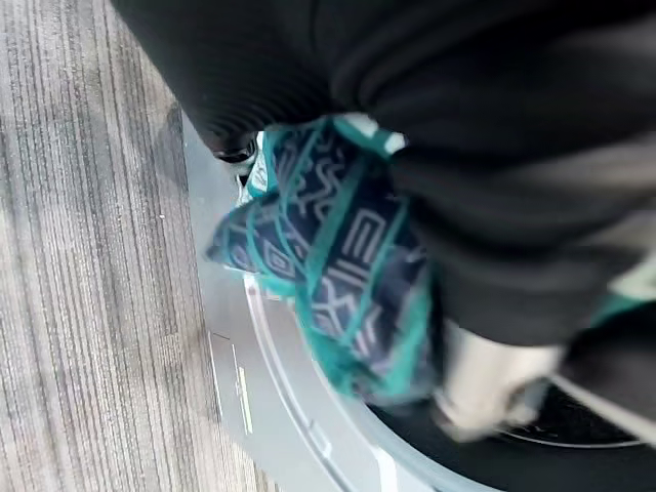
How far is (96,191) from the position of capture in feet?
1.407

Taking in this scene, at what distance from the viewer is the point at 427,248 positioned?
7.0 cm

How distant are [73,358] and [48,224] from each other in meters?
0.176

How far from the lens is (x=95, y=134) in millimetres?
425

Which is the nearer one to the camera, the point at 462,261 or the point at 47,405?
the point at 462,261

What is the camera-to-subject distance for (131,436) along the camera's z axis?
1.537ft

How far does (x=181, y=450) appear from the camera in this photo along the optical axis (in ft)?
1.687

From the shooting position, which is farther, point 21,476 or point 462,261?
point 21,476

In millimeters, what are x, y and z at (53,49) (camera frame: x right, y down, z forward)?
(-350, -267, 392)

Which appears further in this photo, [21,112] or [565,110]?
[21,112]

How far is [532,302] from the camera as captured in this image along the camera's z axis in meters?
0.062

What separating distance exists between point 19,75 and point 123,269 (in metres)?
0.257

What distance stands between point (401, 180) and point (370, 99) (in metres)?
0.017

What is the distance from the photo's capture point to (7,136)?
1.219ft

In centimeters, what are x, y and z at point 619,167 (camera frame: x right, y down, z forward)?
(4.2, -1.4, 4.8)

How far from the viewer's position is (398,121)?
0.060 m

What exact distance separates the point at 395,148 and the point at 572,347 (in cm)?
6.0

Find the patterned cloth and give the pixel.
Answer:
(328, 255)
